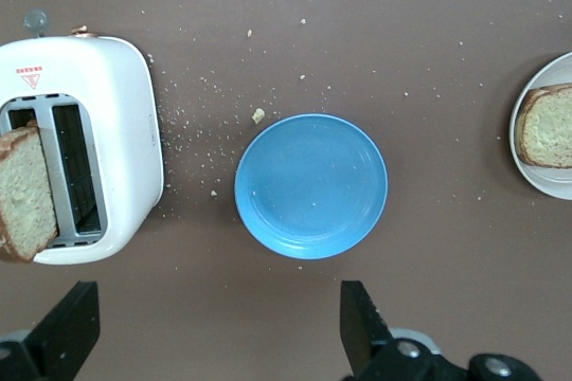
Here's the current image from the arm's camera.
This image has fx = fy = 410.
Question: If I crop the image to keep only what lies left of the gripper, will the toaster still be in the crop?
Answer: yes

Question: After flipping this image so top swaps with bottom, is the toaster on the left or right?
Answer: left

